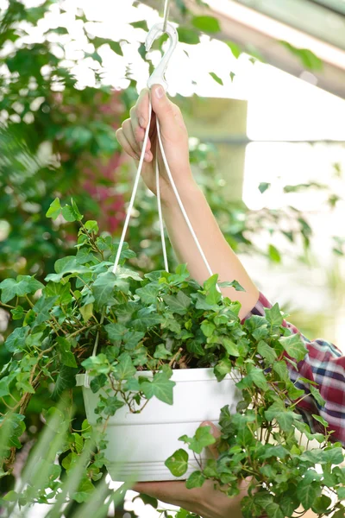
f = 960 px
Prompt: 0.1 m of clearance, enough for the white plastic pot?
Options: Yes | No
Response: No

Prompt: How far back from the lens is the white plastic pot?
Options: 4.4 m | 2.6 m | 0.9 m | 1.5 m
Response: 1.5 m

